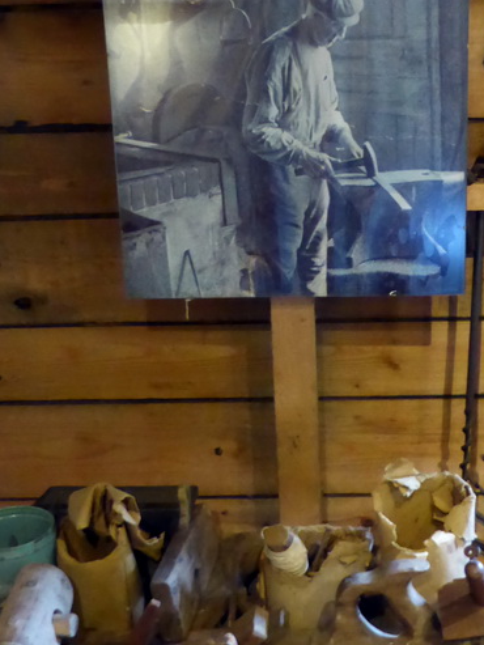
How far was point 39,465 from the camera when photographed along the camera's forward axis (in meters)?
1.85

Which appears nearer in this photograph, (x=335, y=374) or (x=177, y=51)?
(x=177, y=51)

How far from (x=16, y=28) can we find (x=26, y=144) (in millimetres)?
198

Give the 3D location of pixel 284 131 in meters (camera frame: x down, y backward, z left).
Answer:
(-0.31, -1.46, -0.07)

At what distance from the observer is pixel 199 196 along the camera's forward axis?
1.51 metres

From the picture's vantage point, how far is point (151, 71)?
1.45 meters

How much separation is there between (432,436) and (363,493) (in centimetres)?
20

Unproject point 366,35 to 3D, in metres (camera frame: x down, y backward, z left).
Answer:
(-0.45, -1.39, -0.20)

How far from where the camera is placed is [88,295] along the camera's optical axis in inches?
68.2

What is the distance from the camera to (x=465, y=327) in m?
1.66

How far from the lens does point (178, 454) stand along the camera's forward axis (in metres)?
1.81

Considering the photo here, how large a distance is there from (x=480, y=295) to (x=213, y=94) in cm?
60

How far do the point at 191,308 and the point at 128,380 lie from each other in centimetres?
20

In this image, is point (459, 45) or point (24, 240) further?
point (24, 240)

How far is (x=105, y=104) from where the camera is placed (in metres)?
1.61

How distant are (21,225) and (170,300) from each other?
1.00 feet

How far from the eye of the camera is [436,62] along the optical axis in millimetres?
1386

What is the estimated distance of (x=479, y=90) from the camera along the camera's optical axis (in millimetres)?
1523

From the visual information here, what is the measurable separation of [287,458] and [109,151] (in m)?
0.65

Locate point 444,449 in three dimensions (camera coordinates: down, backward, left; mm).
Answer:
(254, -1729, -404)
